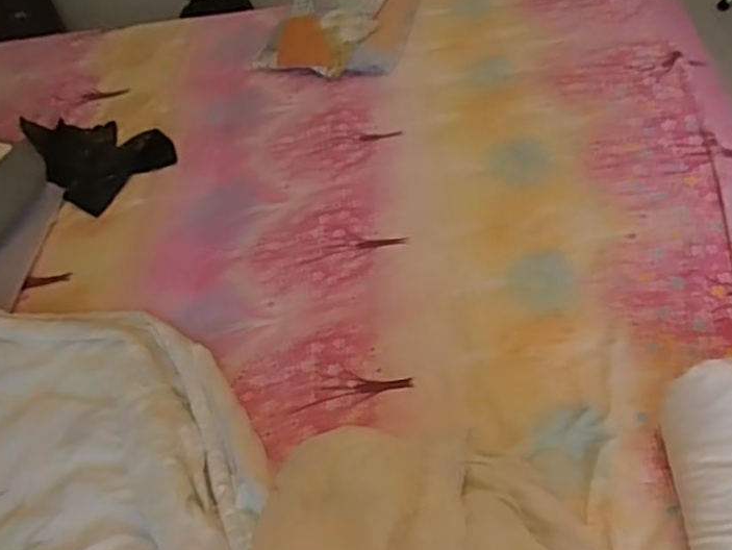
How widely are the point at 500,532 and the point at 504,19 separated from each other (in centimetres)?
135.0

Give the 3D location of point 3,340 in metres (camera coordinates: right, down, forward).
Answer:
(-0.586, 0.105, 1.139)

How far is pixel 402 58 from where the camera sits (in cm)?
159.9

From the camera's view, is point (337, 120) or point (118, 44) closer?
point (337, 120)

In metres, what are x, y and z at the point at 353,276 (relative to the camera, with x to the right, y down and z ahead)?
(-0.021, 0.003, 1.206)

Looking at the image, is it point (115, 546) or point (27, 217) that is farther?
point (27, 217)

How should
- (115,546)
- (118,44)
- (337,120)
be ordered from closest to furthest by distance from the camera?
1. (115,546)
2. (337,120)
3. (118,44)

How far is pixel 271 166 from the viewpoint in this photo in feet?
4.79

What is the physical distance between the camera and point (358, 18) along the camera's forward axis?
64.41 inches

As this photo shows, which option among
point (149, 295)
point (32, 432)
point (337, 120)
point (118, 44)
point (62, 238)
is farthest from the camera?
point (118, 44)

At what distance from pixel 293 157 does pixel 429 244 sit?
0.42m

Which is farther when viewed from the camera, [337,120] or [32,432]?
[337,120]

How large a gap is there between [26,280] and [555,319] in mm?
964

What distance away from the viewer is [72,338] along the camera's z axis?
116.1cm

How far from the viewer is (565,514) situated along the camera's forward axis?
2.743 feet

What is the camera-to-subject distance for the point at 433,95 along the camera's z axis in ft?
4.88

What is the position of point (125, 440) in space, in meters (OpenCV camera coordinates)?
(-0.346, 0.238, 1.007)

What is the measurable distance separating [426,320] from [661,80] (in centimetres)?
79.6

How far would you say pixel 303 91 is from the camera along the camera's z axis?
160.8 cm

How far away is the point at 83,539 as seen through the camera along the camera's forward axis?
37.52 inches

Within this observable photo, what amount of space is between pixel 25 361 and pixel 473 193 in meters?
0.81

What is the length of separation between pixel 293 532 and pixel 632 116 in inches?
44.76

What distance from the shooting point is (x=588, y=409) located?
949 mm
